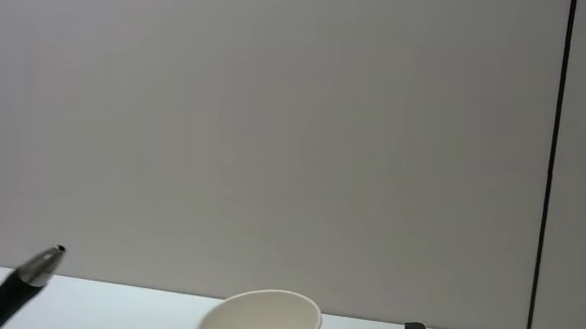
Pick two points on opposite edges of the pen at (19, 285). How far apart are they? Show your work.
Physical size: about 1.1 cm
Opposite edges: (9, 275), (32, 298)
Size in pixels = sqrt((32 - 9)^2 + (298 - 275)^2) = 33 px
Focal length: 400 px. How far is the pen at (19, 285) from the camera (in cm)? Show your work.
Depth = focal length * physical size / size in pixels = 400 * 1.1 / 33 = 13.3 cm
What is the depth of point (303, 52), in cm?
40.0
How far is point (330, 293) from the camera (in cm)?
48.8
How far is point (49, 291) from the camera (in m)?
0.576
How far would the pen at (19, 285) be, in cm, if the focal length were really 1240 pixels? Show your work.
Depth = focal length * physical size / size in pixels = 1240 * 1.1 / 33 = 41.3 cm
